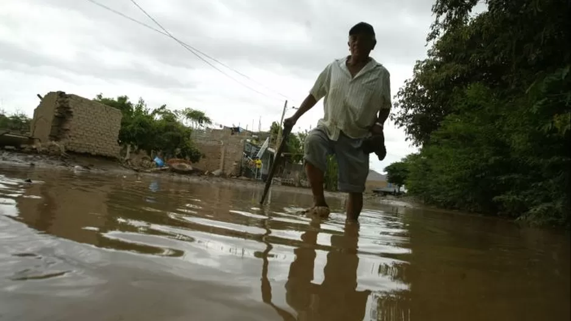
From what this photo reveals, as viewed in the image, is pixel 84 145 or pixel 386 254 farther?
pixel 84 145

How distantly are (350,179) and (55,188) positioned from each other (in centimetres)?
241

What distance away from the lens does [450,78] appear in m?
9.60

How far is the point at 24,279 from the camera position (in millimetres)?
978

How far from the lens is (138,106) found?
2538 centimetres

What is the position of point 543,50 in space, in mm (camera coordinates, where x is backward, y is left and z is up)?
(-1324, -887, 379)

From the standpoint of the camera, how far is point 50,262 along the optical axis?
43.7 inches

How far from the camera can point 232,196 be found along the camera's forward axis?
568 cm

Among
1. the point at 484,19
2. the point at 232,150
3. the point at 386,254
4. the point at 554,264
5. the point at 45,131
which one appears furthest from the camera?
the point at 232,150

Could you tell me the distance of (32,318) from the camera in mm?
789

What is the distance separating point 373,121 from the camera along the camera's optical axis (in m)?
3.04

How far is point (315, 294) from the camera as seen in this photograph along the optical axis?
1027 millimetres

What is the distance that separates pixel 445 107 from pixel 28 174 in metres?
10.1

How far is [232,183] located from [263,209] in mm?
11513

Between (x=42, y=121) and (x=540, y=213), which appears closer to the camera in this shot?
(x=540, y=213)

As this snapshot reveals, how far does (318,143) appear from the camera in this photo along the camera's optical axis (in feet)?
10.2

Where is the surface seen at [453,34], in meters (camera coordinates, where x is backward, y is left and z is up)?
(-7.69, -3.34, 2.51)

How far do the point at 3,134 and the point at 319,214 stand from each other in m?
10.3

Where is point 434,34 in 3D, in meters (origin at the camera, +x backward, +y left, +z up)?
(-8.26, -3.20, 2.70)

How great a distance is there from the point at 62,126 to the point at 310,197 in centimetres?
778

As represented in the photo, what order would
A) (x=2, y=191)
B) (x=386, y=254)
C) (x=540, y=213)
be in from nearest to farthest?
(x=540, y=213) → (x=386, y=254) → (x=2, y=191)

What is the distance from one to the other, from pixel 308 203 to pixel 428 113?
7.51 metres

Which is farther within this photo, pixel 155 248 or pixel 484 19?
pixel 484 19
